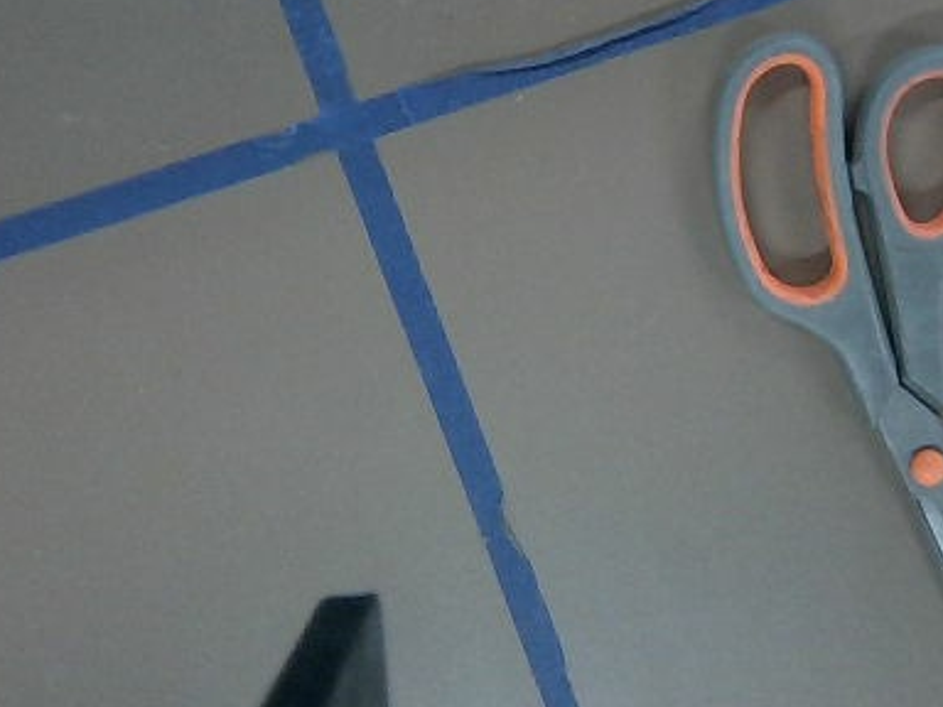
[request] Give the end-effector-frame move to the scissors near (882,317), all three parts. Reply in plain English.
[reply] It needs 2.0 inches right, 0.5 inches up and 5.4 inches forward.
